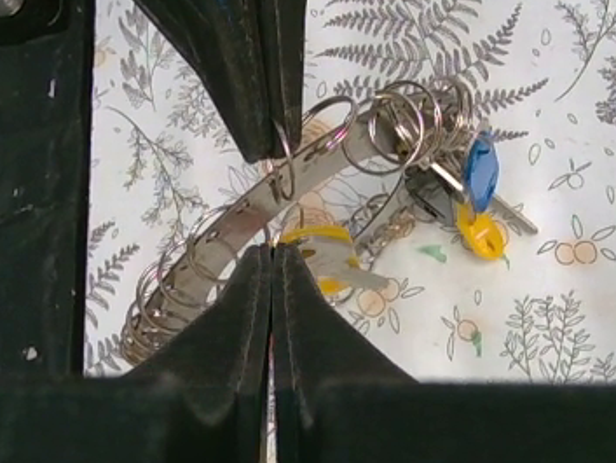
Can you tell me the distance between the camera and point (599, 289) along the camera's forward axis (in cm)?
28.4

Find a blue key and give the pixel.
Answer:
[477,170]

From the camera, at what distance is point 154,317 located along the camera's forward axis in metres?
0.197

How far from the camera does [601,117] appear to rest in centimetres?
30.3

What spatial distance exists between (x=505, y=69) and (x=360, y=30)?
75mm

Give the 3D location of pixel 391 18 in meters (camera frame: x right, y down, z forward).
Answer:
(0.042, -0.108, 0.342)

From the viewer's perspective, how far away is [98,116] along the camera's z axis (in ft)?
1.200

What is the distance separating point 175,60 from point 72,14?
0.086 m

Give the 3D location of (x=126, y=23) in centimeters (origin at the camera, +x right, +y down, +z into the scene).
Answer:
(-10.4, -11.9, 38.1)

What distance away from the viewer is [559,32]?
319 mm

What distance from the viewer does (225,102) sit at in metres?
0.168

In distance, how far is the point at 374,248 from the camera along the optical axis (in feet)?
1.018

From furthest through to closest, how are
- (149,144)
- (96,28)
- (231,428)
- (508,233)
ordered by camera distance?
(96,28)
(149,144)
(508,233)
(231,428)

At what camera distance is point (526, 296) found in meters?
0.290

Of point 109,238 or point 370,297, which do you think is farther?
point 109,238

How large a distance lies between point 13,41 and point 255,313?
0.362m

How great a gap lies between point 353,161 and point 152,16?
0.066 metres

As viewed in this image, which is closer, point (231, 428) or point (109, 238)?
point (231, 428)
